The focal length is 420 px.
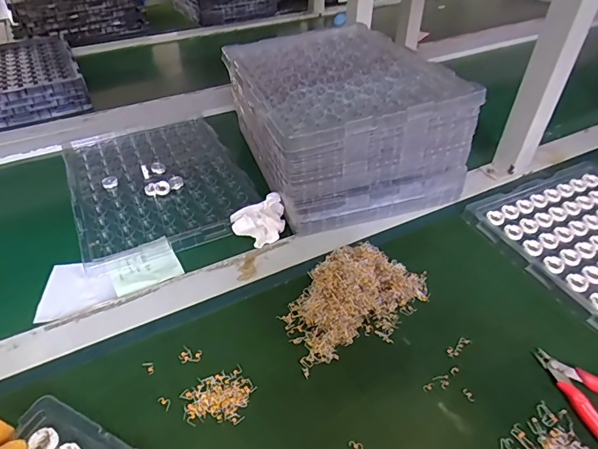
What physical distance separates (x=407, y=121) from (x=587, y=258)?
28.1 cm

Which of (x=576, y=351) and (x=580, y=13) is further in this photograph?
(x=580, y=13)

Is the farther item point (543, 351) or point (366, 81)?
point (366, 81)

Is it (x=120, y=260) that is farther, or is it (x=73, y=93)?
(x=73, y=93)

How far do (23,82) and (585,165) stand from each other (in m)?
1.042

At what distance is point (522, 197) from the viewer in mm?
620

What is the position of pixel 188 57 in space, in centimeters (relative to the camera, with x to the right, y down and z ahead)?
(-33.6, -50.6, 126.9)

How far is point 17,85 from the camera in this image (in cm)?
84.6

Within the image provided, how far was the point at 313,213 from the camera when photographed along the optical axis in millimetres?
555

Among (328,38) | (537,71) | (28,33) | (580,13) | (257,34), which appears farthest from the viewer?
(257,34)

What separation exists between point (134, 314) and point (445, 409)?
1.110 ft

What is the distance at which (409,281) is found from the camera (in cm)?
49.6

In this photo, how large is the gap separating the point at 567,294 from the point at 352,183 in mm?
275

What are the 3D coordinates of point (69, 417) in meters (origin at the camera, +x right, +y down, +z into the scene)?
(-0.205, 0.172, 0.371)

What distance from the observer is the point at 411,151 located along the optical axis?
54.4cm

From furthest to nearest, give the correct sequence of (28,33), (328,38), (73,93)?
1. (28,33)
2. (73,93)
3. (328,38)

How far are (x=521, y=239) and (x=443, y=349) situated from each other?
206mm

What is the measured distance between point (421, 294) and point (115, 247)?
0.397 meters

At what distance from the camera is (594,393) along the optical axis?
0.413 metres

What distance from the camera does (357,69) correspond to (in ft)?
2.069

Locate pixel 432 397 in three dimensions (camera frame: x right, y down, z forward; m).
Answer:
(0.128, 0.167, 0.413)

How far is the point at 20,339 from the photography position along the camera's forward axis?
444 millimetres

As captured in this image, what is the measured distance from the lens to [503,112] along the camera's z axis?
655 mm
